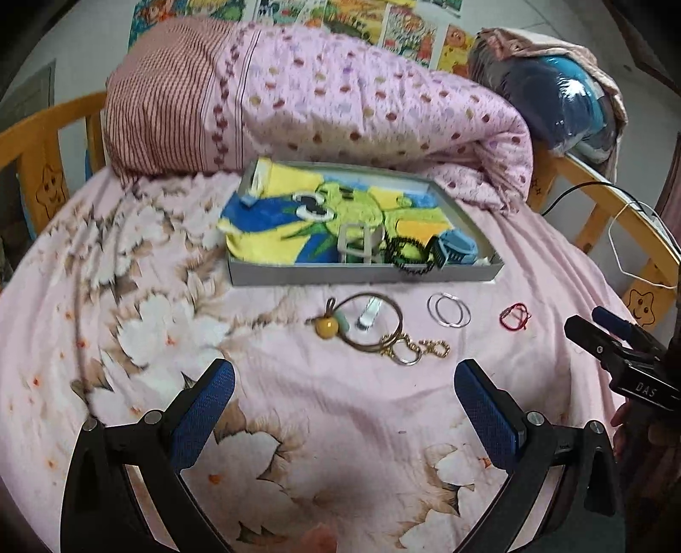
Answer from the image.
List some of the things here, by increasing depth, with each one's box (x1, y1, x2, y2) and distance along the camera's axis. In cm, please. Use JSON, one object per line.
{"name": "brown cord necklace", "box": [314, 292, 403, 353], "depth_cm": 21.7}
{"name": "gray shallow box", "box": [227, 162, 504, 286], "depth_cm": 23.7}
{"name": "gold chain bracelet", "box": [380, 333, 450, 366], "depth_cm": 23.9}
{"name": "silver bangle", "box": [427, 292, 472, 328], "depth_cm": 27.1}
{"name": "pink folded quilt", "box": [105, 18, 532, 210], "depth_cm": 28.2}
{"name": "red string bracelet", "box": [499, 302, 532, 331], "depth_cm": 29.3}
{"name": "black beaded bracelet", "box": [384, 237, 436, 275], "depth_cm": 31.1}

